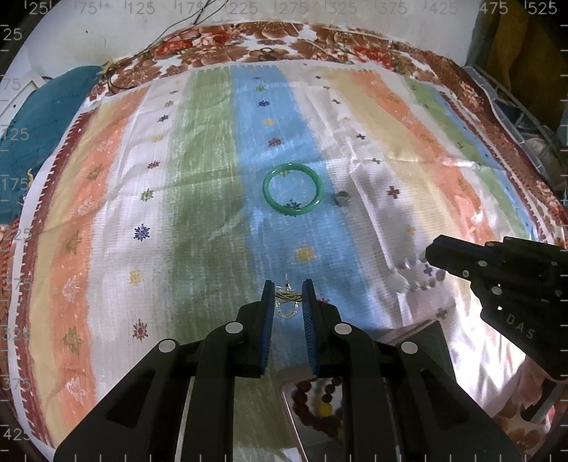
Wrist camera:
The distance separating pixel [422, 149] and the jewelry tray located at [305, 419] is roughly 448 mm.
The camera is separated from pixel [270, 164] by 283 mm.
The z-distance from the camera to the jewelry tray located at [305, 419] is 149 mm.
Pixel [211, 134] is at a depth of 303 mm.
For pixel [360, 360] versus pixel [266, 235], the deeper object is pixel [266, 235].
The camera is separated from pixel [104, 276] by 188 mm.
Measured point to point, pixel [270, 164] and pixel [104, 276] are 260 mm apart.
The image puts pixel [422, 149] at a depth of 333 mm.
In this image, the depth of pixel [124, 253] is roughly 206 mm.
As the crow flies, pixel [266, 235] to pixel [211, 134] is 198 mm.
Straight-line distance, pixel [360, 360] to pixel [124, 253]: 263 mm.
